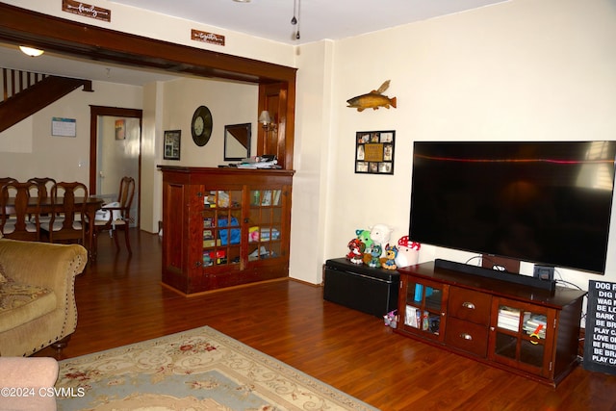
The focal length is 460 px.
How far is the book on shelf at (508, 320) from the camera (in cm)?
305.1
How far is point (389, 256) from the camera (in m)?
4.129
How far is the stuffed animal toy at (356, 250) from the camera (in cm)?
434.8
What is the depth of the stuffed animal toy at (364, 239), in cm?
443.0
